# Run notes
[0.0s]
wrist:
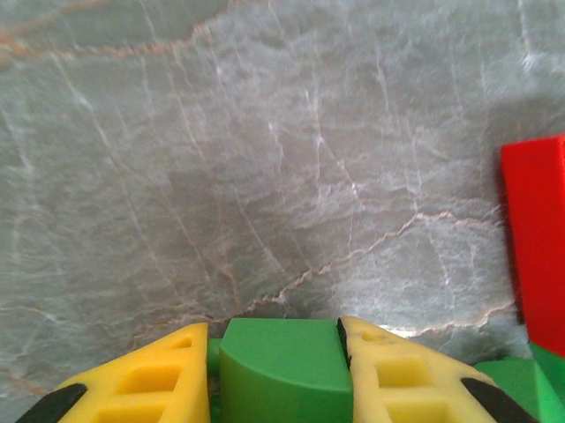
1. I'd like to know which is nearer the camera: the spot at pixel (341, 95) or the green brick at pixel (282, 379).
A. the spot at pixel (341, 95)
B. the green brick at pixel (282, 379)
B. the green brick at pixel (282, 379)
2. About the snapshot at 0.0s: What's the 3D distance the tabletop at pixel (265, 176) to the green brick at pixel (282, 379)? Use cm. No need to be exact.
5 cm
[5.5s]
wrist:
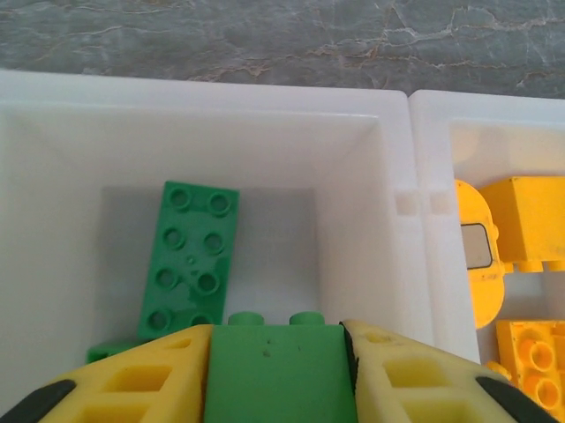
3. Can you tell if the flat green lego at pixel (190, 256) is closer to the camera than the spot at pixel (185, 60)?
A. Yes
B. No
A. Yes
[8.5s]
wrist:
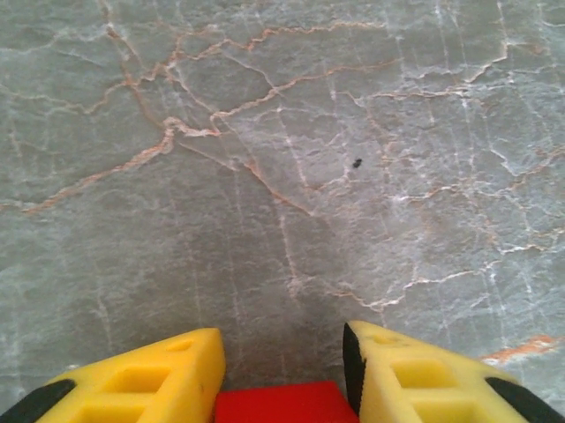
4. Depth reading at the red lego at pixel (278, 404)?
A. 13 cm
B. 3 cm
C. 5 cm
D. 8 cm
D. 8 cm
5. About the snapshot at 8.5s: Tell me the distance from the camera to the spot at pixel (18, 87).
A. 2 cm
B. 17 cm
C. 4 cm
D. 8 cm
D. 8 cm
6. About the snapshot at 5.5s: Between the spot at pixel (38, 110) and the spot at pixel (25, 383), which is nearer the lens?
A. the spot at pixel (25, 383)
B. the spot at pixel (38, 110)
B. the spot at pixel (38, 110)
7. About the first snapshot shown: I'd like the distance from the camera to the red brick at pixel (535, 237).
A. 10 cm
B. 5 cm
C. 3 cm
A. 10 cm
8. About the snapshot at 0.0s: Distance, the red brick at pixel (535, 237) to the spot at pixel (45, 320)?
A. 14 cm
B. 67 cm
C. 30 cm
A. 14 cm
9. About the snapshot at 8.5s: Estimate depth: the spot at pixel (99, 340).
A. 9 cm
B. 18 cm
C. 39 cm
A. 9 cm
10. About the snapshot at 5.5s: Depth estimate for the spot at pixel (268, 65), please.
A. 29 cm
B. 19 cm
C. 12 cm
B. 19 cm
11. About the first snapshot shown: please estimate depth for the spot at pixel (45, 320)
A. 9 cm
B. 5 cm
A. 9 cm
